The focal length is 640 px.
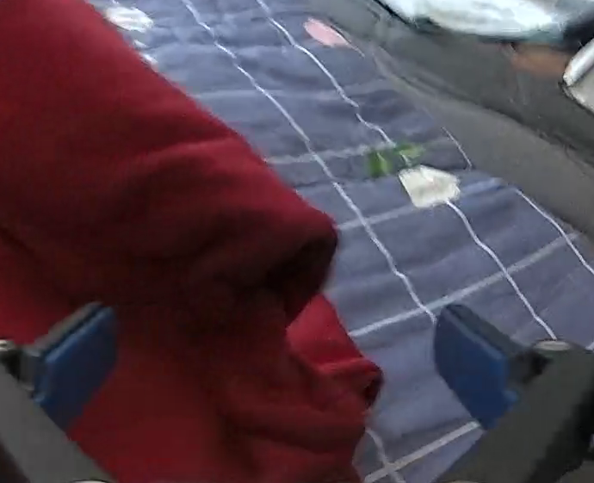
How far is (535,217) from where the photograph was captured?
40.6 cm

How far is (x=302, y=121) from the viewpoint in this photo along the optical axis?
0.427 meters

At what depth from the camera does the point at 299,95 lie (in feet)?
1.485

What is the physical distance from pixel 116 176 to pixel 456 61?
61.7 cm

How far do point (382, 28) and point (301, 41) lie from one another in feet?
0.800

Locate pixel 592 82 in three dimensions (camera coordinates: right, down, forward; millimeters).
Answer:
(372, -189, 720)

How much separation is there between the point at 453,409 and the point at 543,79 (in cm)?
61.1

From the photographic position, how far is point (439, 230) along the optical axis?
0.374m

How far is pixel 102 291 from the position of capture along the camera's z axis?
0.195 meters

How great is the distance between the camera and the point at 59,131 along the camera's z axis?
18.3 cm

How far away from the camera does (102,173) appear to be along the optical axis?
180 millimetres

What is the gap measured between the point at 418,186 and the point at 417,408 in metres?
0.175

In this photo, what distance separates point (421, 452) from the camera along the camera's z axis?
253mm

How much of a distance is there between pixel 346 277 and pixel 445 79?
407 mm

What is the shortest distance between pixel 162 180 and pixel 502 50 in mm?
734

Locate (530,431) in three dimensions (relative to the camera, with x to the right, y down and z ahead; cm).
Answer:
(3.0, 2.6, 7.7)

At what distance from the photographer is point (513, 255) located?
37.3 cm

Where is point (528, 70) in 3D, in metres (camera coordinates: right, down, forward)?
(0.301, -0.214, 0.765)
